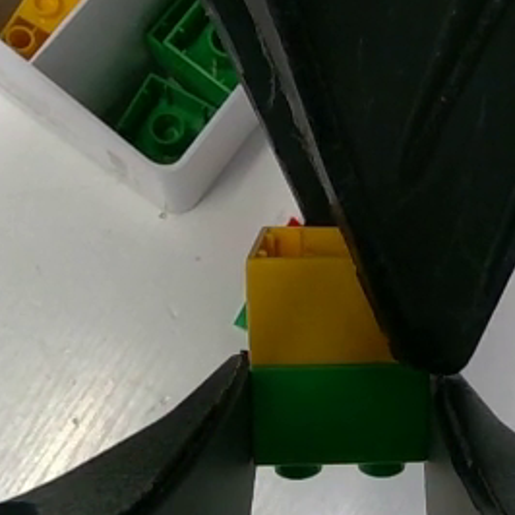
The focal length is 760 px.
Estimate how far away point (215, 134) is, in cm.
25.9
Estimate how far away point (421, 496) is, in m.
0.314
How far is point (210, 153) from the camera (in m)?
0.271
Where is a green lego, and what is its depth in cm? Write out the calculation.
Position in the image: (322, 415)
Endpoints: (340, 364), (342, 463)
Size in pixels = √((342 - 340)² + (463 - 364)²) = 99 px
Physical size ≈ 1.9 cm
Depth = focal length × physical size / size in pixels = 760 × 1.9 / 99 = 14.6 cm
